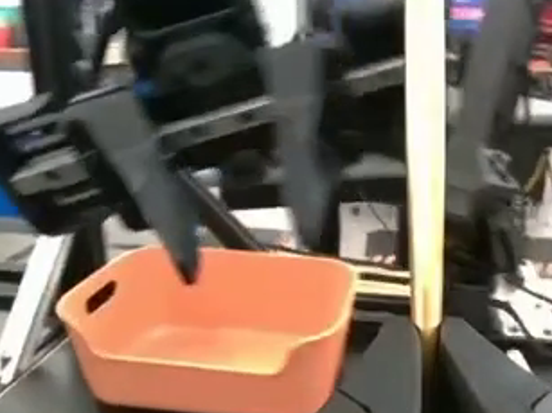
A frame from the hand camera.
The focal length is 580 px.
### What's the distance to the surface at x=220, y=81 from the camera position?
9.7 in

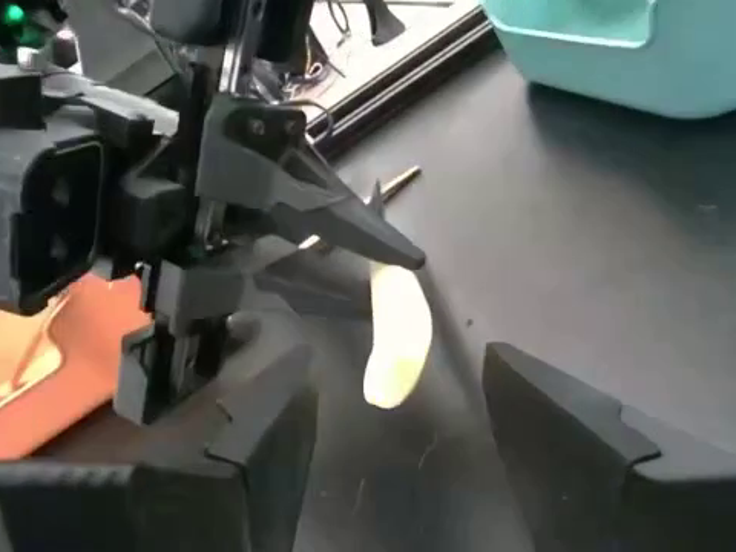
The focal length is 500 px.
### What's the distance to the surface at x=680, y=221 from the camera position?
9.0 in

